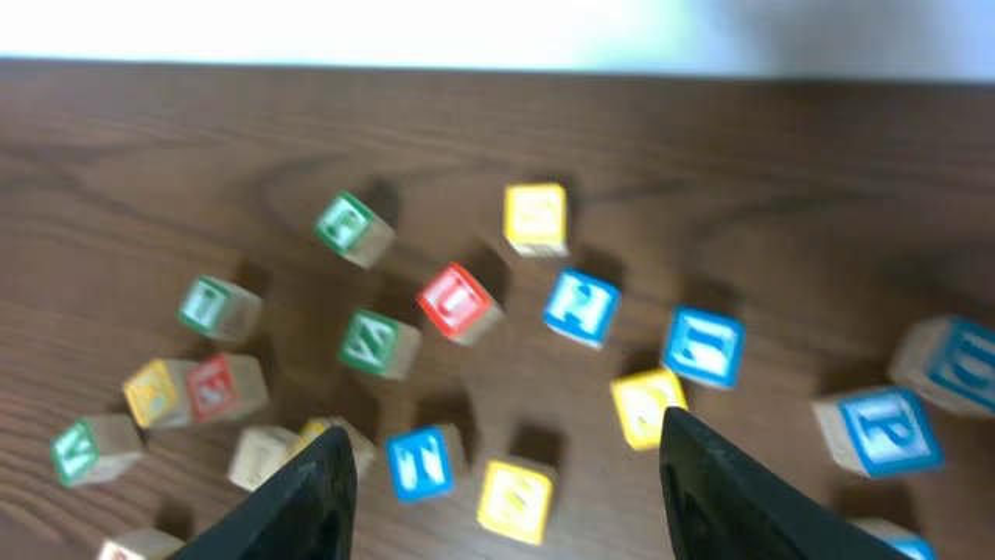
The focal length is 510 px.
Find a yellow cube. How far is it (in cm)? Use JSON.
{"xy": [647, 391], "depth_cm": 23.5}
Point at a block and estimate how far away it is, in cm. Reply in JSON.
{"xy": [872, 420], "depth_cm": 21.2}
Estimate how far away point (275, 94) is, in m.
0.369
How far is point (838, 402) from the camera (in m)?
0.220
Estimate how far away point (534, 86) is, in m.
0.320
